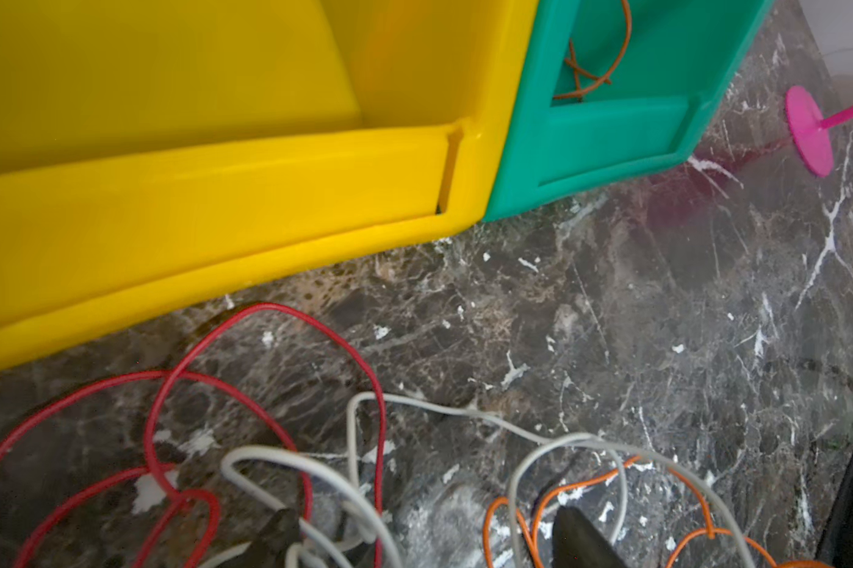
Splitting the image down the middle, would the left piece hold more or less of the yellow bin at (162, 213) than the right piece? more
Should someone behind the camera, looking the same way, grab the yellow bin at (162, 213) with their right or left hand to avoid reaching across their body? left
